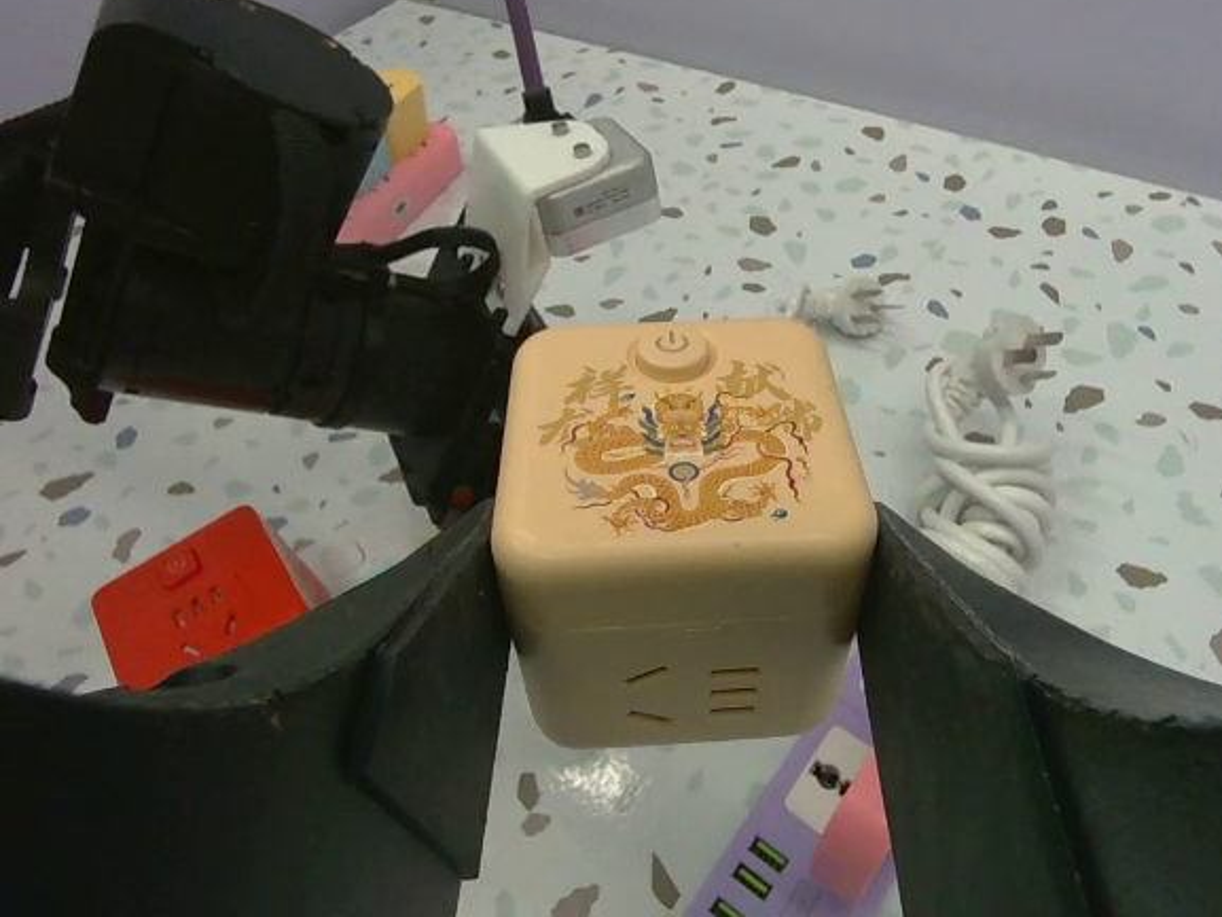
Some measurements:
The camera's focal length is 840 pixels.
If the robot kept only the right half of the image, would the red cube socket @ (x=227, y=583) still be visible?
no
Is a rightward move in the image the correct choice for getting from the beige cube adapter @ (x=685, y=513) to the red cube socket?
no
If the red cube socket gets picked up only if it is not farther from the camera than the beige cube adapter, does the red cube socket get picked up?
no
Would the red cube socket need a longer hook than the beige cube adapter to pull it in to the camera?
yes
